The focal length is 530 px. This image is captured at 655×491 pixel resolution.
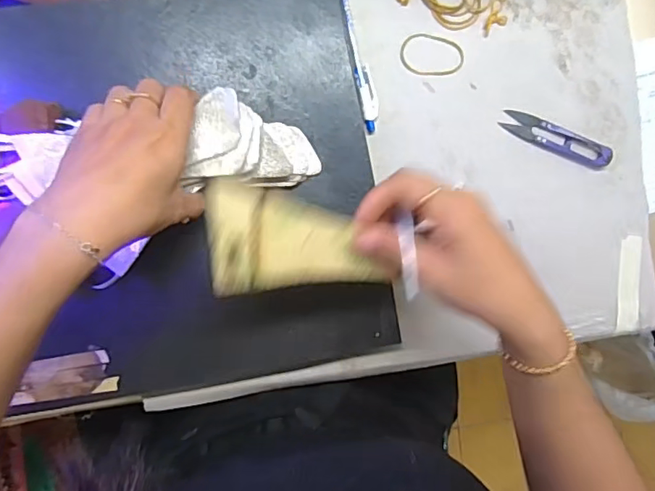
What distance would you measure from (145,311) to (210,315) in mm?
50

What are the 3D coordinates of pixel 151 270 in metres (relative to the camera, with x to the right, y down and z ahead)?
(-0.135, 0.019, 0.417)

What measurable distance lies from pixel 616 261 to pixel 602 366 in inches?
9.22

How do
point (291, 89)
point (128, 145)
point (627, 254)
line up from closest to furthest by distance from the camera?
1. point (128, 145)
2. point (291, 89)
3. point (627, 254)

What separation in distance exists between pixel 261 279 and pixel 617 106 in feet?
1.172

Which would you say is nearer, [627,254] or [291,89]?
[291,89]

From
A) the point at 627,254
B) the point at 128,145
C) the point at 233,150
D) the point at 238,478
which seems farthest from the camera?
the point at 627,254

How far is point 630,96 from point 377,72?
0.229m

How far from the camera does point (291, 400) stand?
446 mm

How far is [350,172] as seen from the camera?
42.6 centimetres

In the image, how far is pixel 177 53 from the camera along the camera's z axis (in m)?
0.416

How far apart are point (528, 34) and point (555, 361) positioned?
29.5 centimetres

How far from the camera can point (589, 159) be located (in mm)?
456

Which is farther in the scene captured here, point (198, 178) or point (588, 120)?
point (588, 120)

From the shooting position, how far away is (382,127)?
44.4 centimetres

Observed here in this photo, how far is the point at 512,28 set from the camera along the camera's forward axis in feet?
1.489

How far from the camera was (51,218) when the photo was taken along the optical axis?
29.4 centimetres

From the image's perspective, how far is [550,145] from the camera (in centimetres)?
45.5

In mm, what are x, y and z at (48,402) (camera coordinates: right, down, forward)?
(-211, 118, 417)

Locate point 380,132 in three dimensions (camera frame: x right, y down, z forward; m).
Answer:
(0.046, -0.096, 0.444)

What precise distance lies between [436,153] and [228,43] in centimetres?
19.2

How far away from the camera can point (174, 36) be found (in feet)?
1.365

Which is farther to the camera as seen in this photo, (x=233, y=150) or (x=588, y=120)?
(x=588, y=120)
